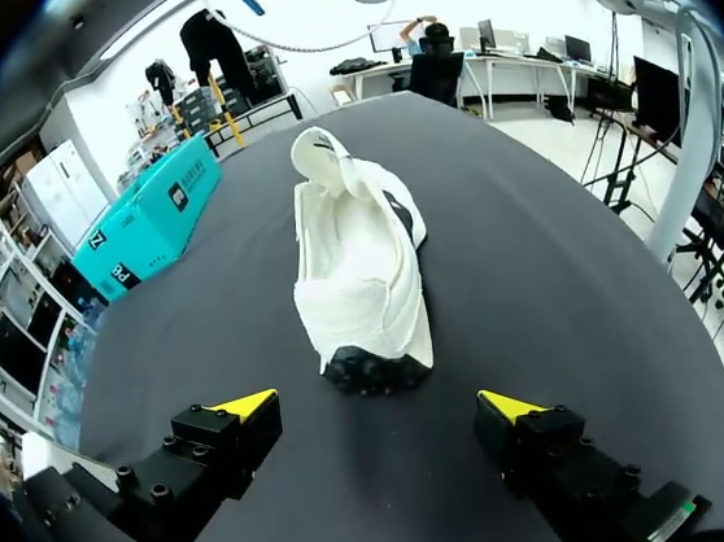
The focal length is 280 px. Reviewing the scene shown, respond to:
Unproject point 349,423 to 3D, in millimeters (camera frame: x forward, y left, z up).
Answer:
(188, 11, -117)

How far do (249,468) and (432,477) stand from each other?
5.40 inches

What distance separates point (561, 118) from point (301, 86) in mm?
3085

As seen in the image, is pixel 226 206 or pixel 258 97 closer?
pixel 226 206

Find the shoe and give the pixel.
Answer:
(357,266)

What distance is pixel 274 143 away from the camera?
761 millimetres

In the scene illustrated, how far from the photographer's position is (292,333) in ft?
0.851

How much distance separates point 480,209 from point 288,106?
10.484 feet

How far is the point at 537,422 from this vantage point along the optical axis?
0.060 metres

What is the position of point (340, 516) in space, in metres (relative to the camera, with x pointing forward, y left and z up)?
(0.138, 0.019, -0.176)

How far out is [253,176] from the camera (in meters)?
0.594

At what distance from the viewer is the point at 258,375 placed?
237mm

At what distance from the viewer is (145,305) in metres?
0.382

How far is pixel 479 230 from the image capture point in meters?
0.288

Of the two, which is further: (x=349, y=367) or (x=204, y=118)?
(x=204, y=118)

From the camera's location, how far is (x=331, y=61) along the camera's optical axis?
2355mm

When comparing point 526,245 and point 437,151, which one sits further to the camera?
point 437,151

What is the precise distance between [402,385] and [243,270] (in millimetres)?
264
